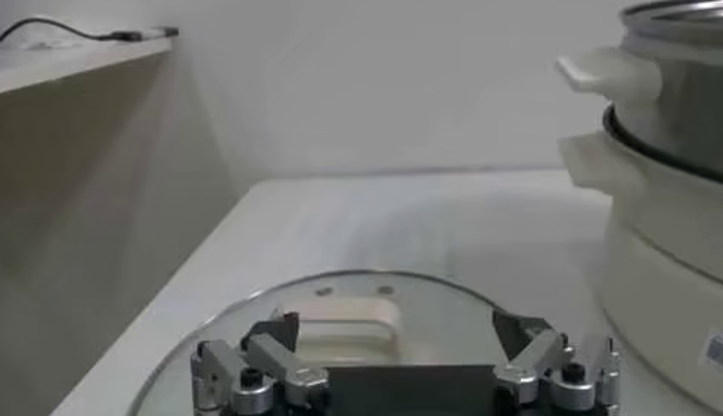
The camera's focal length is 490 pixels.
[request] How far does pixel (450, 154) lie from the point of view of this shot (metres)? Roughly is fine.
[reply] 0.68 m
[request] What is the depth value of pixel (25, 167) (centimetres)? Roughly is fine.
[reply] 78 cm
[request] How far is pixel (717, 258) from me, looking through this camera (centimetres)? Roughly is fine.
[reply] 25 cm
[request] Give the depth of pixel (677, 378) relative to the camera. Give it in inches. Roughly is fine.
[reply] 11 in
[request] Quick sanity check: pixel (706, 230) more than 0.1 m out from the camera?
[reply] yes
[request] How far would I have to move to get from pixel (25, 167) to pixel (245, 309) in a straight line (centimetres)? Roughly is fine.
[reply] 58 cm
